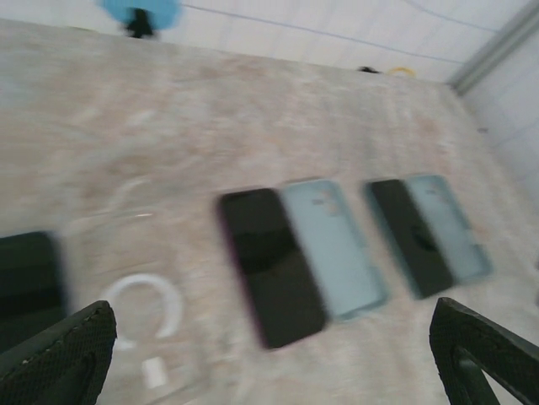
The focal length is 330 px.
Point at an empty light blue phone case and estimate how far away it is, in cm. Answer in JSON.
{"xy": [333, 248], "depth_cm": 34.7}
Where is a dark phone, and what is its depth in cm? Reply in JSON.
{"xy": [29, 283], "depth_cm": 22.2}
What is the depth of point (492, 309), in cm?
39.4
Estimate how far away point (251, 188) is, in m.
0.34
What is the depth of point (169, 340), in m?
0.25
